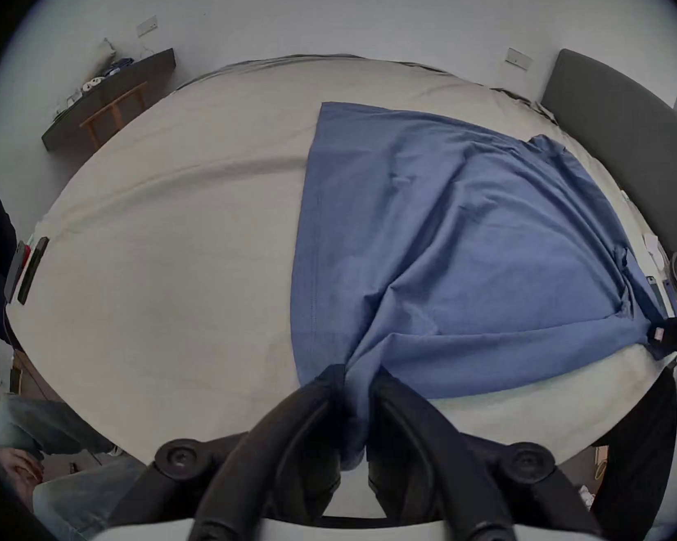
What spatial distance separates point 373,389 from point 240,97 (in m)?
0.668

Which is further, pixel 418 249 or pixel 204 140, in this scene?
pixel 204 140

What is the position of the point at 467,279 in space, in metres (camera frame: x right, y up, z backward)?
(0.109, -0.008, -0.178)

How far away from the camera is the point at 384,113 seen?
1.210 ft

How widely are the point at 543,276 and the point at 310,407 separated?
0.820 feet

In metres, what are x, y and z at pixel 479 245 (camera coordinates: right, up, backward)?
(0.135, 0.024, -0.197)

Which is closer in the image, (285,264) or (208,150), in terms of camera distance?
(285,264)

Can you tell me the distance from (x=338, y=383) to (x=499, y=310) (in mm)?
154

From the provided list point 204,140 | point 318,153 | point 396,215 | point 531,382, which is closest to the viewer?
point 531,382

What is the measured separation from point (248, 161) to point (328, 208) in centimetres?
14.5

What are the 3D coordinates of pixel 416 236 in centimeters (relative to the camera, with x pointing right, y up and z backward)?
(6.8, 3.0, -19.6)

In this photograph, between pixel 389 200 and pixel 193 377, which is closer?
pixel 193 377

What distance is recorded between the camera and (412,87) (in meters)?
0.534

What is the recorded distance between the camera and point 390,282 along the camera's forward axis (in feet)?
0.562

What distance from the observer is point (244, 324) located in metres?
0.160

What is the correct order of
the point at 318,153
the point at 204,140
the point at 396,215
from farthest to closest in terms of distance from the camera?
the point at 204,140
the point at 318,153
the point at 396,215

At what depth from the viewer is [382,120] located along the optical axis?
0.352 meters

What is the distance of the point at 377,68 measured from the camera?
0.689m

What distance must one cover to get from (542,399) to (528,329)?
0.064 meters

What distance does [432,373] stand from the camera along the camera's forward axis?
0.131 m

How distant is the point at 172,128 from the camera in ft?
1.233

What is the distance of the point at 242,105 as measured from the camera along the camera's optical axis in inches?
16.11

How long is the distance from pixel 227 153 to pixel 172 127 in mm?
287
